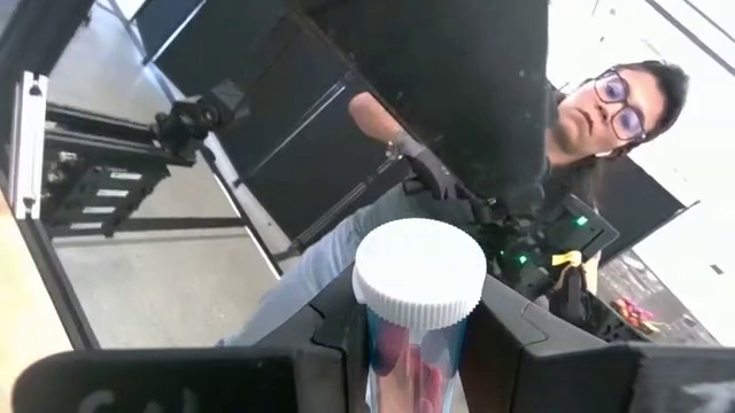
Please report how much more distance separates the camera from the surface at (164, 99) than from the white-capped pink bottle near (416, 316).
About 2.24 m
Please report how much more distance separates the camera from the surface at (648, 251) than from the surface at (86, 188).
About 1.72 m
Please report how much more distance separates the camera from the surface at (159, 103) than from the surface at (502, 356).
About 2.16 m
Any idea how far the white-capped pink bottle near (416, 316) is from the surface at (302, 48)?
About 2.36 m
